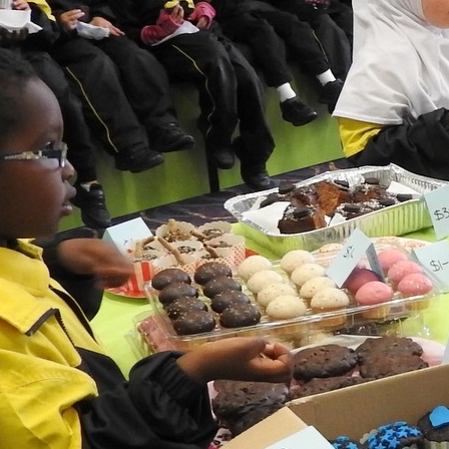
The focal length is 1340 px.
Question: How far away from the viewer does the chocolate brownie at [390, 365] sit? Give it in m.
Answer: approx. 1.511 m

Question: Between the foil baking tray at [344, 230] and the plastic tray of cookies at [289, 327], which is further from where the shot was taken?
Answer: the foil baking tray

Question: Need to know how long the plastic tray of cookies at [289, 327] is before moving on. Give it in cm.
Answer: approx. 36.2 cm

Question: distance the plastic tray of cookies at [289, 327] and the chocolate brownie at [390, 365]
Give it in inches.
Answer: approx. 6.3 in

